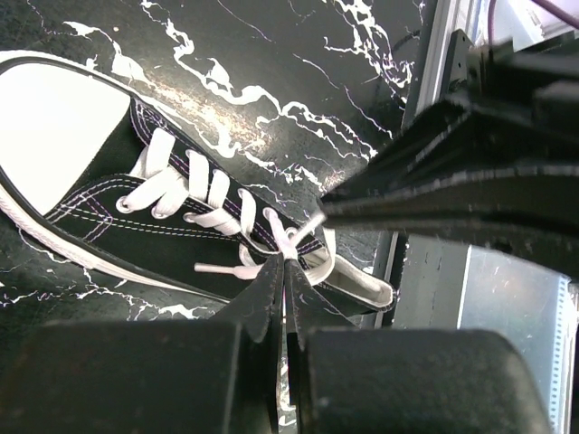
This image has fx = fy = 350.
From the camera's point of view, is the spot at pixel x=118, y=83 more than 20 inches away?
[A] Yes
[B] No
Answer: B
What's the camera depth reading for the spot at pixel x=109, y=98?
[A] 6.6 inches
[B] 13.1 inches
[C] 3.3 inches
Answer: A
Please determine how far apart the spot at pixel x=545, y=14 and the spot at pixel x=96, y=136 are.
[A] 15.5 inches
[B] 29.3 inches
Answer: B
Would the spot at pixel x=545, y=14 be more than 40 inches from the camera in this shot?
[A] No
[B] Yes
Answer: A
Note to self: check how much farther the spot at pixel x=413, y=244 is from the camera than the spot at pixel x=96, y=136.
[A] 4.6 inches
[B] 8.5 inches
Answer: B
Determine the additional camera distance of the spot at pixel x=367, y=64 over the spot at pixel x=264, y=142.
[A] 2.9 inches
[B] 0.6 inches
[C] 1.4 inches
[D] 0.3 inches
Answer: A
